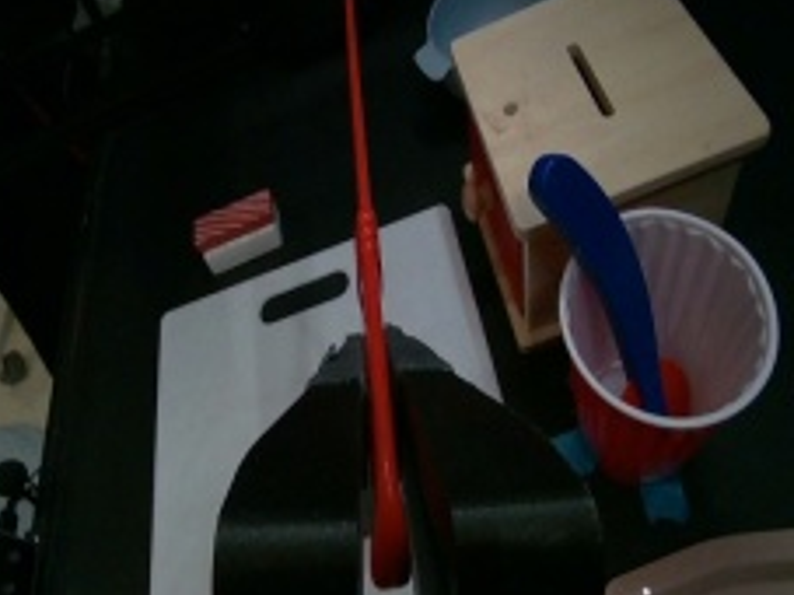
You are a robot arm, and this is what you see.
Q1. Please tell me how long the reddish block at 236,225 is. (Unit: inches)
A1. 3.0in

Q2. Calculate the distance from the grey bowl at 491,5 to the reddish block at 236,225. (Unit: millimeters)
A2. 296mm

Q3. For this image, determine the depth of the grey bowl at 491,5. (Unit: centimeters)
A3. 53.7cm

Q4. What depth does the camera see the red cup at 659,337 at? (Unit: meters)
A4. 0.335m

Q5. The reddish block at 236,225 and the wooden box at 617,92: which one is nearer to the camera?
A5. the wooden box

